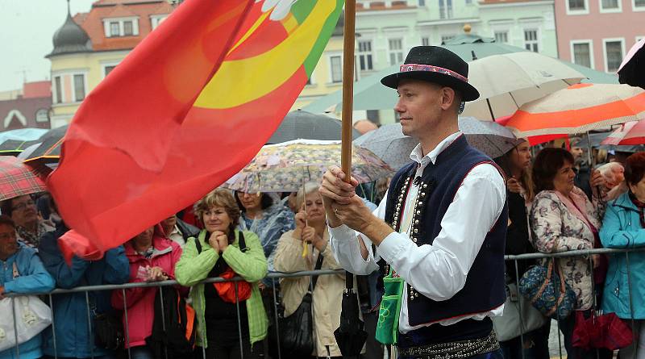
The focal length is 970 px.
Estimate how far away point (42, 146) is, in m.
7.555
